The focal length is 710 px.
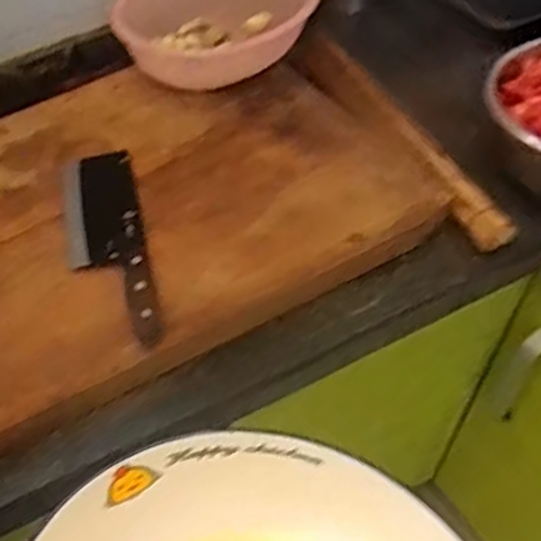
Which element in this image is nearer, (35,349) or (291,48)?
(35,349)

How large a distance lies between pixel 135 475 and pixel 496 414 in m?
0.887

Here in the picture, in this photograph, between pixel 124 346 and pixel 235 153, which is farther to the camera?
pixel 235 153

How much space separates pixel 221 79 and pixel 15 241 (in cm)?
34.5

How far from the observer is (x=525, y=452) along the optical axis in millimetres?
1109

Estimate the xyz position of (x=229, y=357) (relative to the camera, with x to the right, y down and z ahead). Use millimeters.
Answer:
(-43, 87, 707)

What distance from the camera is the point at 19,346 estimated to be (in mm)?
662

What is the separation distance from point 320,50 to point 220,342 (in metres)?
0.458

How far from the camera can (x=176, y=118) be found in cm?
88.6

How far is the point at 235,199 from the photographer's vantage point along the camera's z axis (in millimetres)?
799

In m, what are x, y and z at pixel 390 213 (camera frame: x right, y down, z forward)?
(0.119, -0.059, 0.788)

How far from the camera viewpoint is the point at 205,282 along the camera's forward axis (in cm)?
71.5

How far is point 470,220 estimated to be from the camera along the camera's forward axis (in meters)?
0.798

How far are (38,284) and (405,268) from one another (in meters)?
0.384

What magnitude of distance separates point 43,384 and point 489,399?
0.706 meters

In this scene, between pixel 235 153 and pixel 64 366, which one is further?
pixel 235 153

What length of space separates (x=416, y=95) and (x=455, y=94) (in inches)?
2.08

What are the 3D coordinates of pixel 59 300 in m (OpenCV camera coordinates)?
(-0.214, 0.030, 0.695)

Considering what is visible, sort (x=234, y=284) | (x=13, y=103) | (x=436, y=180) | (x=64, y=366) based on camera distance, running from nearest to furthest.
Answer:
(x=64, y=366)
(x=234, y=284)
(x=436, y=180)
(x=13, y=103)

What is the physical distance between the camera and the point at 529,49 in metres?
0.889

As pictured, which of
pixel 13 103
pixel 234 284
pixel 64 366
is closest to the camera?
pixel 64 366

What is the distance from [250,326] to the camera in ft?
2.362

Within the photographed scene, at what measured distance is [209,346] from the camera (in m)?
0.697
